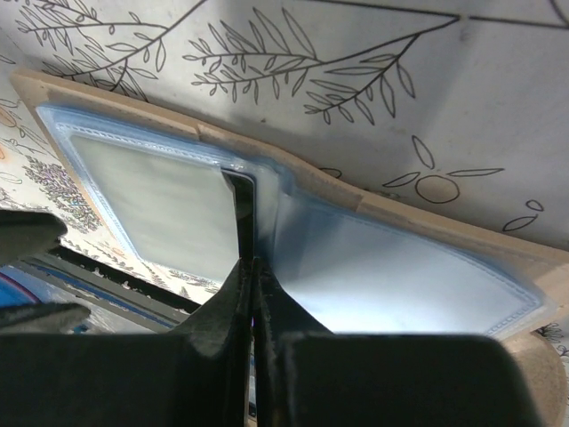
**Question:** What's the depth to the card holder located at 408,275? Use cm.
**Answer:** 10.5 centimetres.

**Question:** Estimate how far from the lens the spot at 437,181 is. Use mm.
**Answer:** 86 millimetres.

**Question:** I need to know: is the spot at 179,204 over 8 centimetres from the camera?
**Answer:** Yes.

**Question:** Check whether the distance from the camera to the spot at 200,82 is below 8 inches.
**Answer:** Yes.

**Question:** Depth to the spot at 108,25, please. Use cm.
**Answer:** 8.2 centimetres.

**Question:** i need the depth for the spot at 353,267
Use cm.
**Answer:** 11.1 centimetres.

